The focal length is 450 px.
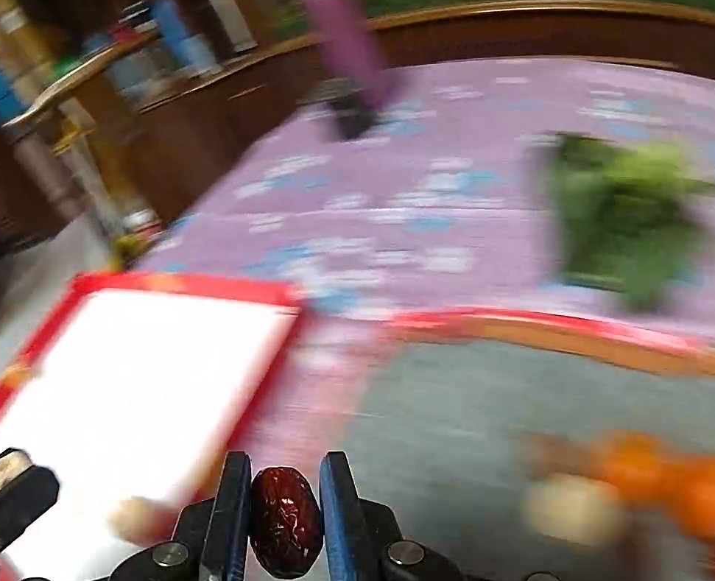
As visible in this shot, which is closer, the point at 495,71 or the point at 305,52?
the point at 495,71

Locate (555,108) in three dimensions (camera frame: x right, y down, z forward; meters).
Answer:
(0.226, -0.205, 0.444)

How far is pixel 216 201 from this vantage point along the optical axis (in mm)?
495

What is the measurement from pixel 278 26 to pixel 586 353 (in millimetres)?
1518

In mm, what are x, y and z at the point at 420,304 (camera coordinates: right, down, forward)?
(40, 8, 292)

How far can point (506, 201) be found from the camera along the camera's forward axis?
1.136ft

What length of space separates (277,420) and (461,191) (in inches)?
9.49

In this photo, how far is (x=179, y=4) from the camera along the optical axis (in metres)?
1.274

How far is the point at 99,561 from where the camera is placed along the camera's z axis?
0.648ft

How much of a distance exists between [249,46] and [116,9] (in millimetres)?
846

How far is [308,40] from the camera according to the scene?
1.299 metres

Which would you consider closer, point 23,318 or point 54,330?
point 54,330

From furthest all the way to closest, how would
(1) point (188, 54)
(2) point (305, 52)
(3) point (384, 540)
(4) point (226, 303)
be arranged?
(1) point (188, 54) → (2) point (305, 52) → (4) point (226, 303) → (3) point (384, 540)

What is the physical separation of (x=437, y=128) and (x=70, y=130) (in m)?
2.136

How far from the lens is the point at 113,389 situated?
30.2 centimetres

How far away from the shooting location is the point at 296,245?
1.268ft

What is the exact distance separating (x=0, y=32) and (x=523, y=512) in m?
2.584

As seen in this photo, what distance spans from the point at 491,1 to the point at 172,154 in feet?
3.193

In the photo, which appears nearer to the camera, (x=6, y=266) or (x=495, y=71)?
(x=495, y=71)

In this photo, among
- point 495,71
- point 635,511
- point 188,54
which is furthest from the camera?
point 188,54

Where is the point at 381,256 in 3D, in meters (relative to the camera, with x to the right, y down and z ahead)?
(0.018, -0.025, 0.340)

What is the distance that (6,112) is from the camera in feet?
12.121

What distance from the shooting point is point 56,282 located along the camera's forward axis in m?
2.489
